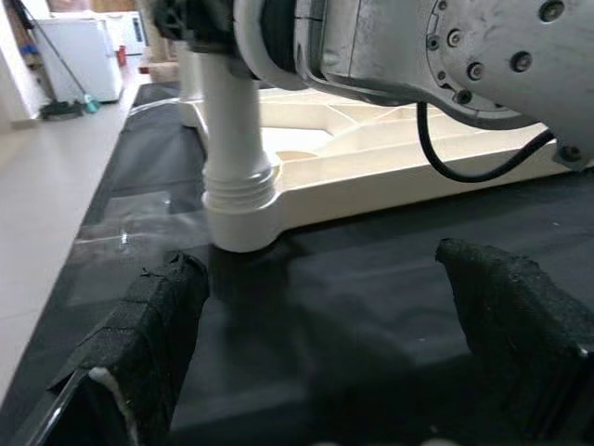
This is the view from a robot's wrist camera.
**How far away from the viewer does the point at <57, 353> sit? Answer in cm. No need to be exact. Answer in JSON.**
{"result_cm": 21}

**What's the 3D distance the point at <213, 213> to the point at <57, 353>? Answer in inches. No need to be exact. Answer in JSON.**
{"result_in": 5}

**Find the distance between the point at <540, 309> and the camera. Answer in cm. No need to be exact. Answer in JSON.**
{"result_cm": 7}

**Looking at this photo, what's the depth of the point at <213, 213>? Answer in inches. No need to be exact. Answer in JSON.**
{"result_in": 10}

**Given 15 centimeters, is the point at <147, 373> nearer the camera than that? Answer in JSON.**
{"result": true}

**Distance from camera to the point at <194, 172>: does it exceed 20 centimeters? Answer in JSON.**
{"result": true}

